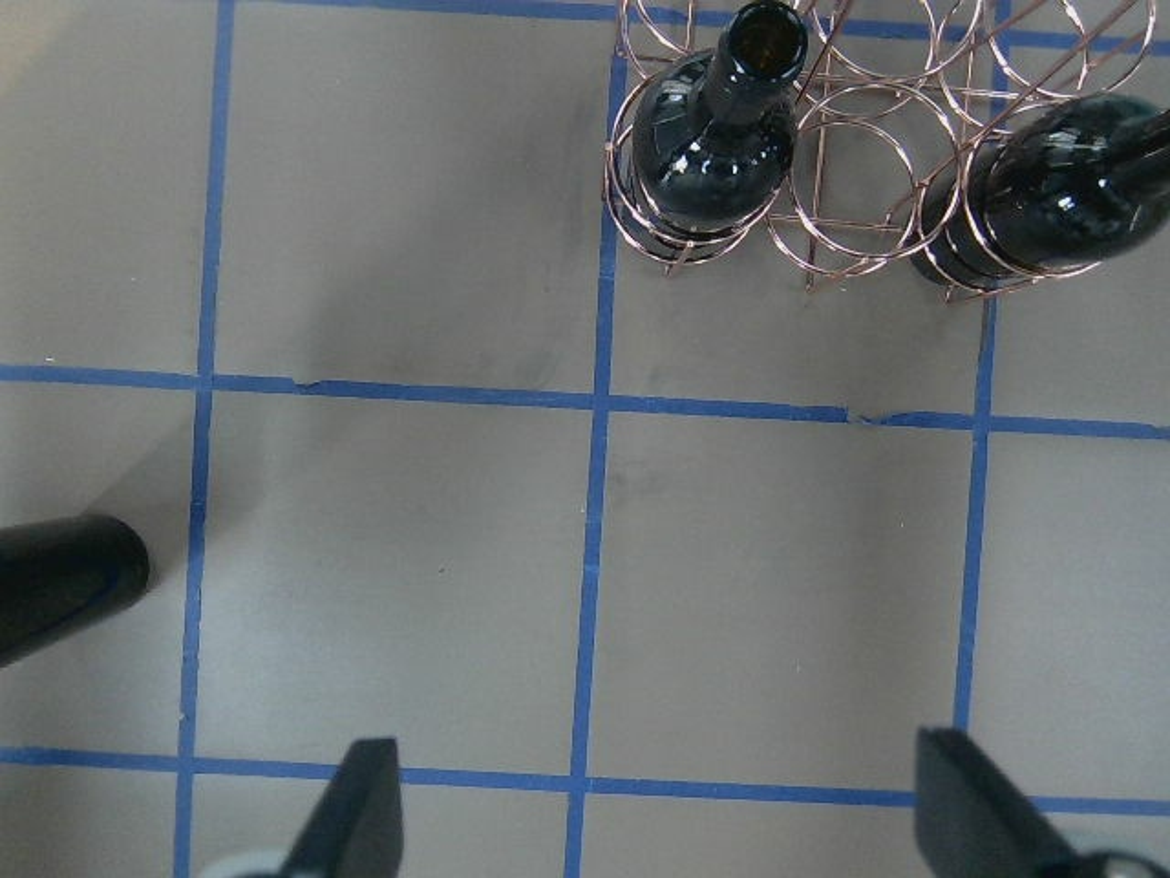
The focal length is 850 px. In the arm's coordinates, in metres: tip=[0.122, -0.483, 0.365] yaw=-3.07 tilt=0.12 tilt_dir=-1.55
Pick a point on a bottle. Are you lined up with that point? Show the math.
Bottle: at (1070, 192)
Where the gripper would land: (608, 550)
Gap right in the image ≈ 0.191 m
Gap up in the image ≈ 0.164 m
Image right, in the arm's axes = (cos(yaw), sin(yaw)) = (cos(-3.07), sin(-3.07)) = (-0.997, -0.072)
Image up, in the arm's axes = (-sin(yaw), cos(yaw)) = (0.072, -0.997)
Move = gap right × image right + gap up × image up = 0.191 × (-0.997, -0.072) + 0.164 × (0.072, -0.997) = (-0.179, -0.177) m
Goal = tip + move = (0.122, -0.483) + (-0.179, -0.177) = (-0.057, -0.660) m
Distance to move = √((-0.179)² + (-0.177)²) = 0.252 m
Lined up (within 0.02 m)? 0.252 ≥ 0.02, so no
